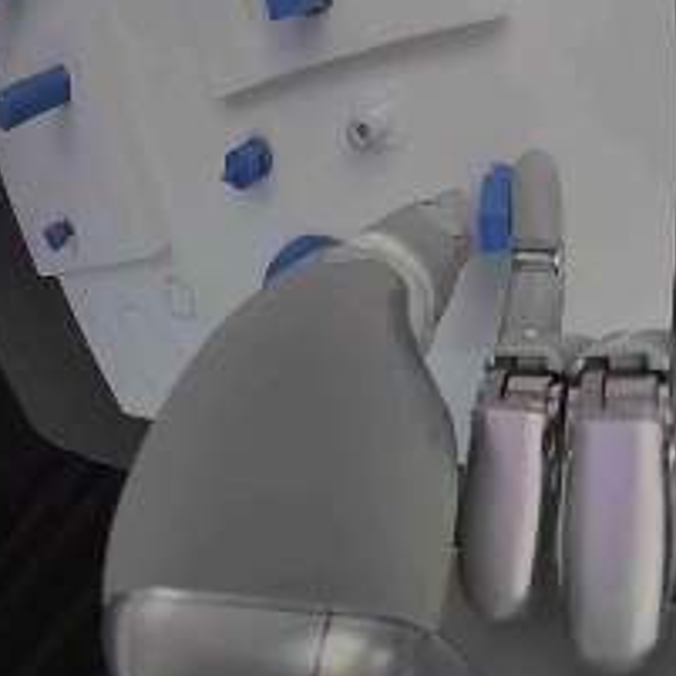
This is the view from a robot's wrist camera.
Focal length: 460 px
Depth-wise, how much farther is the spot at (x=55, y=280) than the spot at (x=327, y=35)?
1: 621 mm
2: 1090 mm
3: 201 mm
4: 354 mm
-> 3
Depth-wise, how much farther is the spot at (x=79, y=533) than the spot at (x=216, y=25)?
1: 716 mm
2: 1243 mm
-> 1
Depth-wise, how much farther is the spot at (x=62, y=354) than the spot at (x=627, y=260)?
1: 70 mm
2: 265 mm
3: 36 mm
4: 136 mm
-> 2
